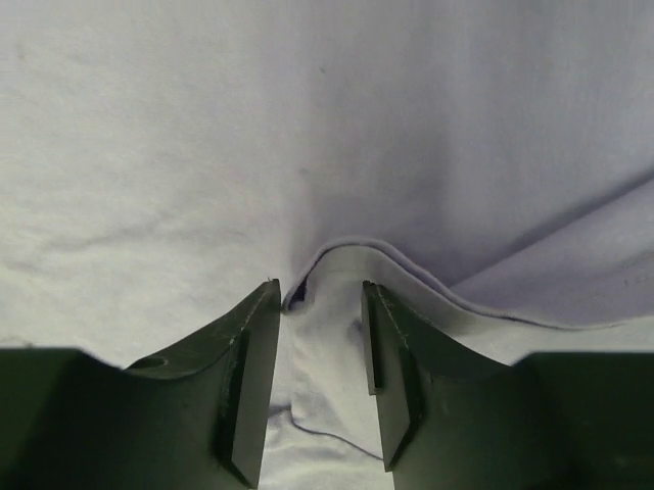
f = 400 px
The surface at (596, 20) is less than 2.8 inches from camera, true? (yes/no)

No.

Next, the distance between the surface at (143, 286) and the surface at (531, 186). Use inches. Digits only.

7.2

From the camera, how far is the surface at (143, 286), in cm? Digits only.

20.6

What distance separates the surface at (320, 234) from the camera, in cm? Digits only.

16.1

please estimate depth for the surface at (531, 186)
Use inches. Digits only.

5.1

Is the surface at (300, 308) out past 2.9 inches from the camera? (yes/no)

Yes.

